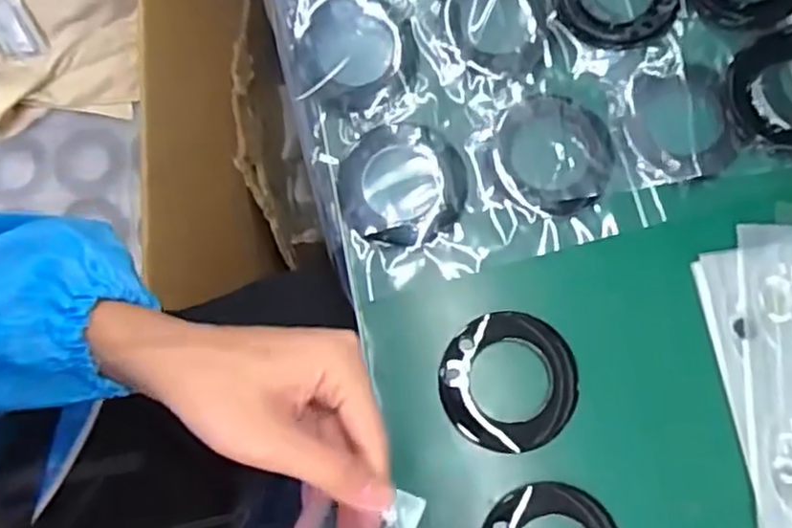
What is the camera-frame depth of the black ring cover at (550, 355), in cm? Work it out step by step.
Edges: (508, 311), (508, 453)
Physical size across the view ≈ 8.1 cm
Apparent size = 453 − 311 = 142 px
Focal length ≈ 710 px
Depth = focal length × physical size ÷ apparent size = 710 × 8.1 ÷ 142 = 40.5 cm
